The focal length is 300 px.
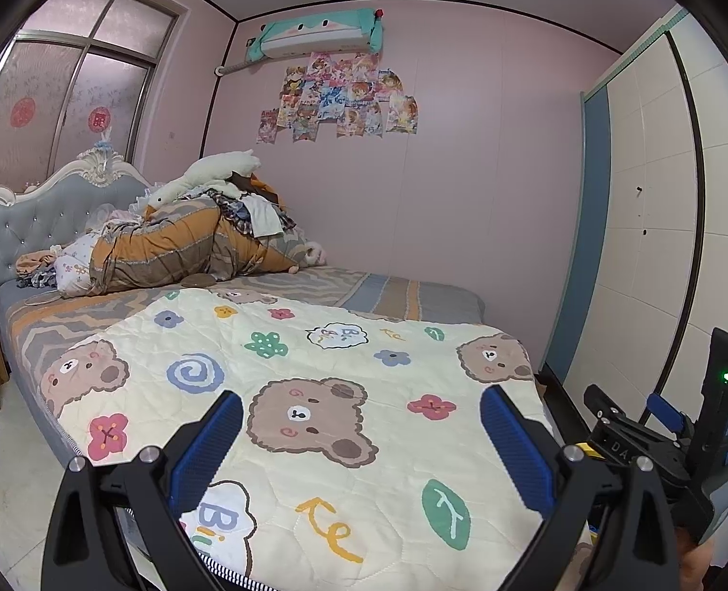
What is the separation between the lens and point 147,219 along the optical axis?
115.8 centimetres

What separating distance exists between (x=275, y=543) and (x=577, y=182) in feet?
7.29

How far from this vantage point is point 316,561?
181 millimetres

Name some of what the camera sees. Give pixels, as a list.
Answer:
- sheet (390,295)

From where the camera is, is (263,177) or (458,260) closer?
(458,260)

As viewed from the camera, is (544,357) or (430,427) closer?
(430,427)

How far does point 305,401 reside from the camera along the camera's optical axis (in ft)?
1.48

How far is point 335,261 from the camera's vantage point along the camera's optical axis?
2039mm

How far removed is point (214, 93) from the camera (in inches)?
78.88

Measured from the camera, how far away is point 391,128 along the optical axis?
5.763 ft

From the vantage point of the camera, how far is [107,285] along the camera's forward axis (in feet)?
2.79

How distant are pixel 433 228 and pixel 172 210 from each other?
4.946 ft

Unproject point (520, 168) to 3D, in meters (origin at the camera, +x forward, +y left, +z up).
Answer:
(1.593, -1.008, 0.827)

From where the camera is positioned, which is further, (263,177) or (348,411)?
(263,177)

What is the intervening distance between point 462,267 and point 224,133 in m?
2.20

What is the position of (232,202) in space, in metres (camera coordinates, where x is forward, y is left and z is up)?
(1.400, 0.688, 0.499)

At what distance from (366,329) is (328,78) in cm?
198.2

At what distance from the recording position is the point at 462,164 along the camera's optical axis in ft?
5.56
